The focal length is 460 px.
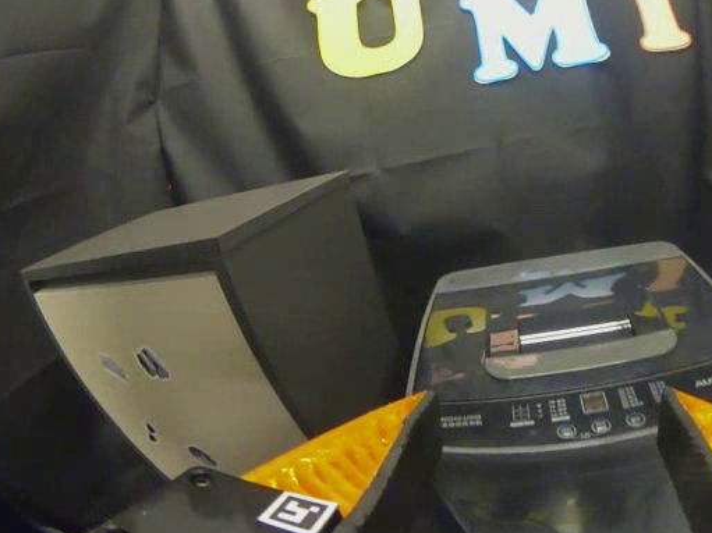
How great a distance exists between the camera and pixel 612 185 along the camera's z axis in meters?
0.990

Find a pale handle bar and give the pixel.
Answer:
[583,359]

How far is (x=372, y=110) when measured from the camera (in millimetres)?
1114

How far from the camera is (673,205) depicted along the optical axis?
3.163ft

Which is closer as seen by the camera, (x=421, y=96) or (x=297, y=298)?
(x=297, y=298)

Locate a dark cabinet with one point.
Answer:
(211, 336)

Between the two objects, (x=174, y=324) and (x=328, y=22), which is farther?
(x=328, y=22)

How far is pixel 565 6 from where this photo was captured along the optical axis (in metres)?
0.899

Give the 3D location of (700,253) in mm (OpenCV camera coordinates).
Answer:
(922, -22, 985)

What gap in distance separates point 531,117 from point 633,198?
360 mm

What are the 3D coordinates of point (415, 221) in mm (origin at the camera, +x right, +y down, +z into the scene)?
(150, -128, 1143)

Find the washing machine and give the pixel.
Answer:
(590, 426)

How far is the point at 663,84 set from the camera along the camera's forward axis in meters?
0.886

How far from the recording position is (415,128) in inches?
43.23

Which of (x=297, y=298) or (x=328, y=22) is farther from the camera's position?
(x=328, y=22)

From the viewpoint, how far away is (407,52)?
106.3 cm

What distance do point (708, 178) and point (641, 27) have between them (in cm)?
53.4

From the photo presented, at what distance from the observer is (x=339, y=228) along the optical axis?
0.552 meters

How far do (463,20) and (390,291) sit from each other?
2.748ft

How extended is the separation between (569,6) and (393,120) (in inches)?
22.64
